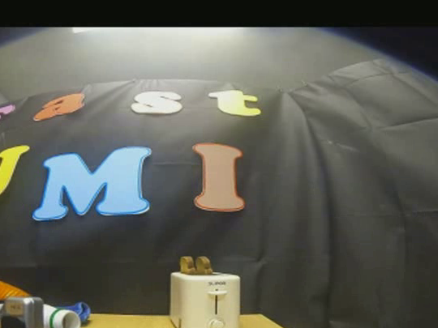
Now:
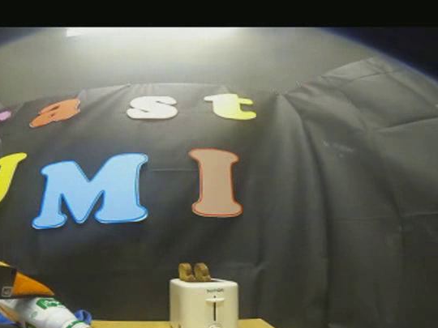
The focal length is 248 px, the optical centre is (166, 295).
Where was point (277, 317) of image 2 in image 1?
[279, 313]
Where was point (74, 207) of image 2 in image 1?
[75, 199]
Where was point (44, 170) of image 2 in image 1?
[46, 163]
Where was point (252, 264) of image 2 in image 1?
[254, 259]
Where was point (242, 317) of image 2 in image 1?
[244, 312]
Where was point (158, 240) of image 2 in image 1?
[160, 233]
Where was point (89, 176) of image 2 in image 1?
[92, 169]
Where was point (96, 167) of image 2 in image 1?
[99, 160]
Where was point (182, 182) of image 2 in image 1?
[185, 176]
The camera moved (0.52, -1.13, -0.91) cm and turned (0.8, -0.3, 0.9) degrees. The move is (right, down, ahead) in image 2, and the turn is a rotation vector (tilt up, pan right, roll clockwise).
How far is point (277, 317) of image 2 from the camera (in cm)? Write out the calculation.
Match in image 1: (279, 313)
Lens distortion: too large to triangulate
Depth by eye: about 73.2 cm
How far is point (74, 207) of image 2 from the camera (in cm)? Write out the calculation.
Match in image 1: (75, 199)
Lens distortion: too large to triangulate
Depth by eye: about 68.5 cm
